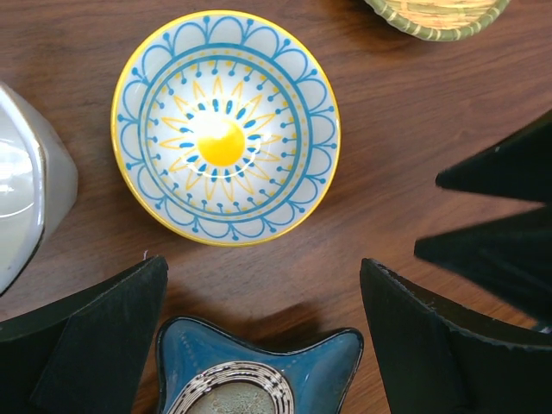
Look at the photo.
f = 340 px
If I'm looking through this camera, how far away is the small bowl at (226,128)? 8.5 inches.
3.9 inches — is the point at (197,332) closer than that to the camera? No.
How far does the point at (157,253) lie from the point of view of this shot? 8.5 inches.
